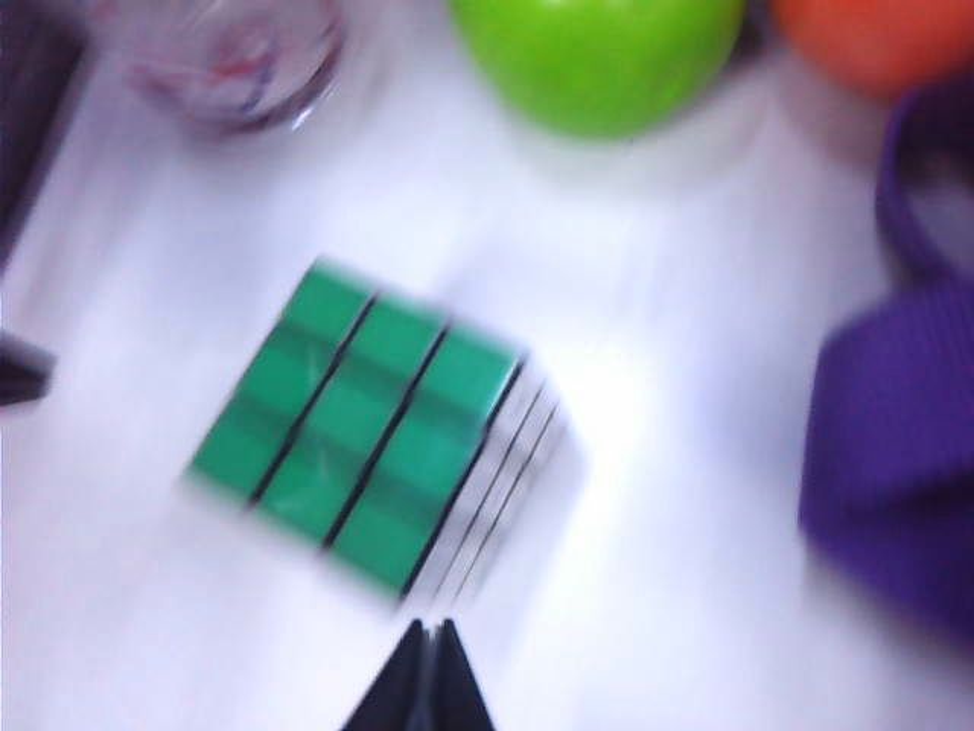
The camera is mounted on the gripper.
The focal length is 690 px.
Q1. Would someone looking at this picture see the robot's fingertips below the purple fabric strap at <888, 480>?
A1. Yes.

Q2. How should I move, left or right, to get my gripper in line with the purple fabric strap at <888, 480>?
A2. Right.

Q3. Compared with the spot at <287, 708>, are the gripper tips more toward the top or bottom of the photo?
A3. Top.

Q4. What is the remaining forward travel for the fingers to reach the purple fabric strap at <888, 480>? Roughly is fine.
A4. 3 centimetres.

